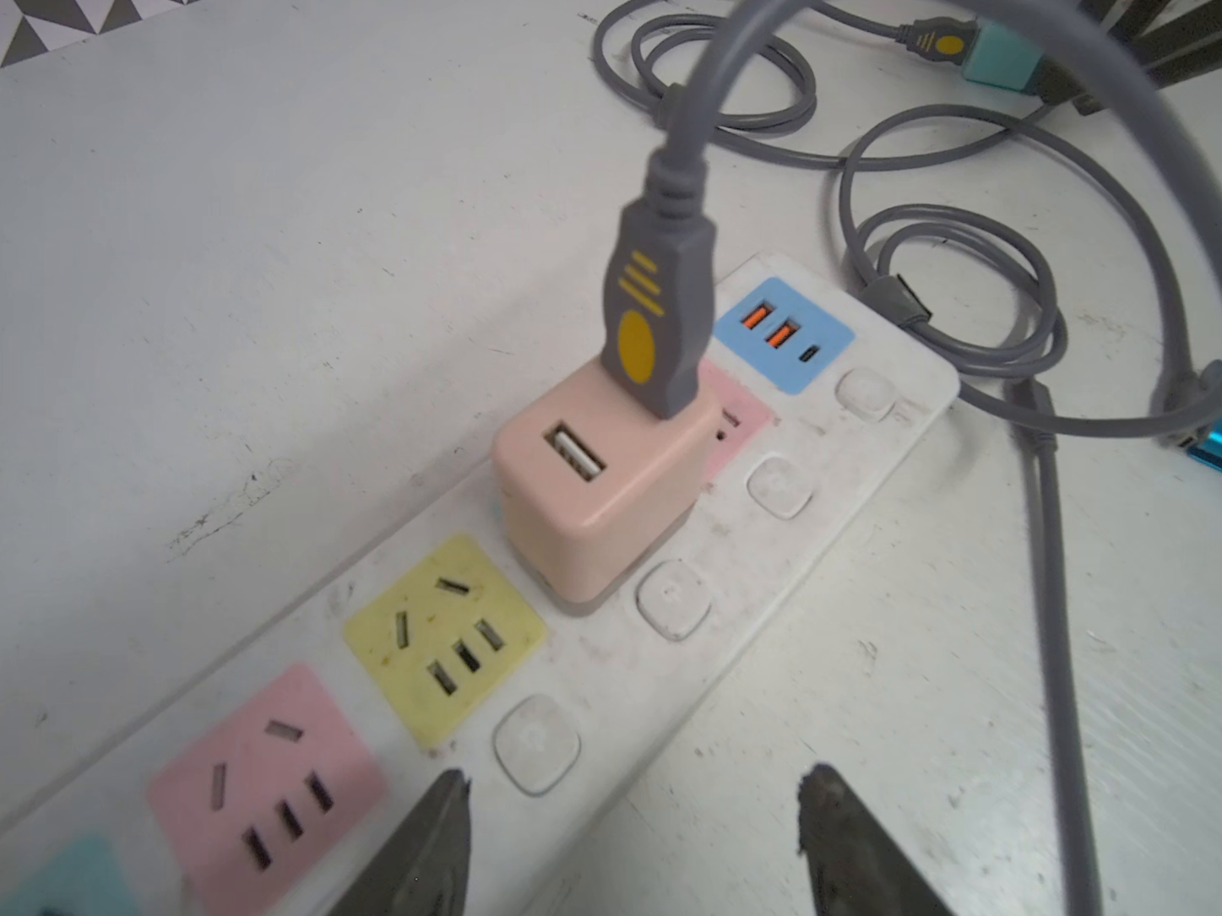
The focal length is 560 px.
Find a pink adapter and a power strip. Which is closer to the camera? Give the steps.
Pink adapter: at (604, 490), depth ≈ 9.9 cm
Power strip: at (784, 481), depth ≈ 14.7 cm
Compare the depths: 9.9 < 14.7
Answer: pink adapter
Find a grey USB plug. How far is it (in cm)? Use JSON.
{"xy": [657, 314], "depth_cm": 9.0}
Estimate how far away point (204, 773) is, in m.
0.109
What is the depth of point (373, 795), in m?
0.107
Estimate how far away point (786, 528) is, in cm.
14.0
